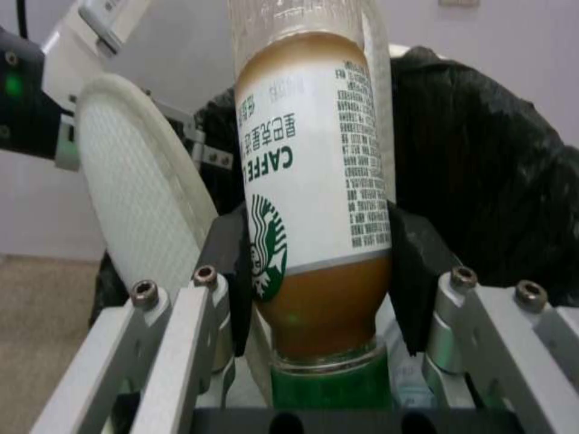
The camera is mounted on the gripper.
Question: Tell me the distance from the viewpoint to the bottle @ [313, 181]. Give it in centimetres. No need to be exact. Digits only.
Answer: 9

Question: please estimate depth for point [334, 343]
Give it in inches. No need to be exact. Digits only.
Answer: 4

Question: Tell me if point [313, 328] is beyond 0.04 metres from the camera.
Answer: Yes.

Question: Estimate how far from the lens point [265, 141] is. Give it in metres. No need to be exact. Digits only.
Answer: 0.10

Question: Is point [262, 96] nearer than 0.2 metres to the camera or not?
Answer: Yes.

